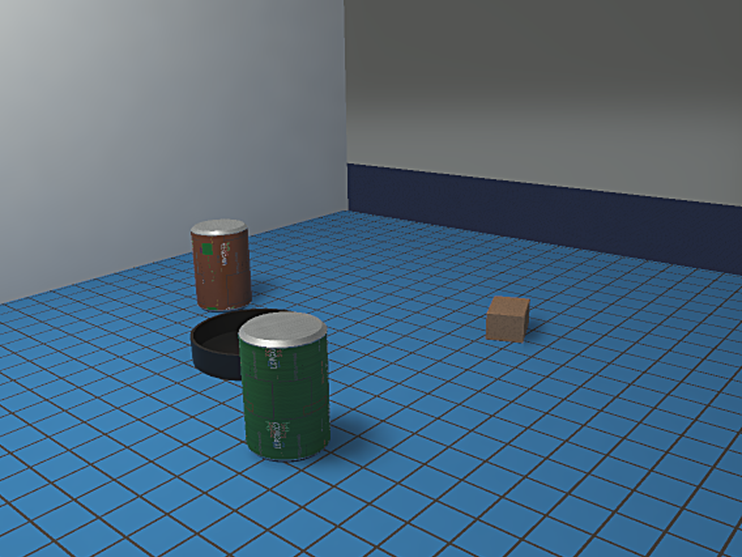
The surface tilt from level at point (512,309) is 1 deg.
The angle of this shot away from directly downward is 72 deg.
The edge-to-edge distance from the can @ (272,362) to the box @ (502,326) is 27.3 cm.
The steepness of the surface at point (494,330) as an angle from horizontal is 90 deg.
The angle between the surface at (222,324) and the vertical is 1 deg.
